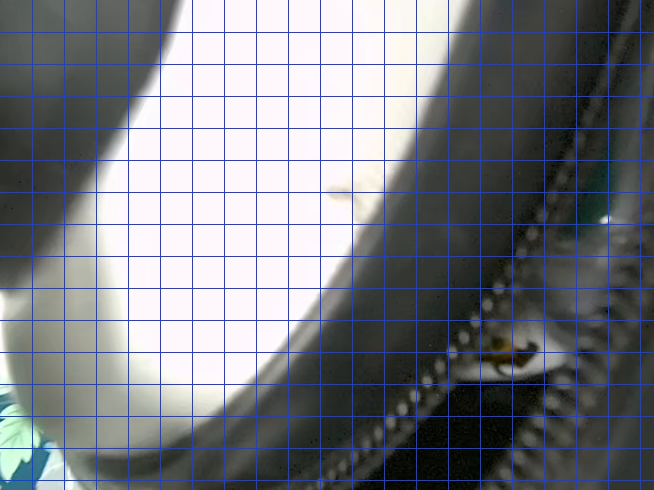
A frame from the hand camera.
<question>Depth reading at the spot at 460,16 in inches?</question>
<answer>2.2 inches</answer>
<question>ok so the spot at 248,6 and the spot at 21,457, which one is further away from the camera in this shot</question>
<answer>the spot at 21,457</answer>
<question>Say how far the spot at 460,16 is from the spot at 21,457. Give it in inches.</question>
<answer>28.7 inches</answer>
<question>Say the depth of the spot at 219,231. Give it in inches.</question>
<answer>2.6 inches</answer>
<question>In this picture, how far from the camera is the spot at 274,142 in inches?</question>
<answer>2.4 inches</answer>
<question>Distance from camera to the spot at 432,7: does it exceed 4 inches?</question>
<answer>no</answer>
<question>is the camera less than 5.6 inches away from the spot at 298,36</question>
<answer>yes</answer>
